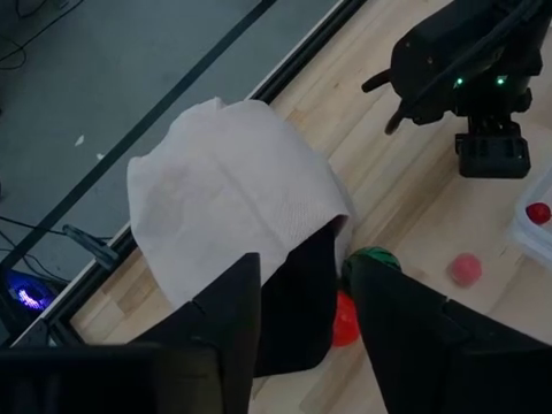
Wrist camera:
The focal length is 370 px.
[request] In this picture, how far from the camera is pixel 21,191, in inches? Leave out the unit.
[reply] 65.3
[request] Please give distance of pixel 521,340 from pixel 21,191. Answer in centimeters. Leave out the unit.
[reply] 199.4
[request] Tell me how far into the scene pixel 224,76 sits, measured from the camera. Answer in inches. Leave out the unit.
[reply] 67.1
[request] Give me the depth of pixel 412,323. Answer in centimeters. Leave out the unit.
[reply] 6.9
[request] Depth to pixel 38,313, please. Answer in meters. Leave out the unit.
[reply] 0.826
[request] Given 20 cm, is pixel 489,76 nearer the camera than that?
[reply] No.
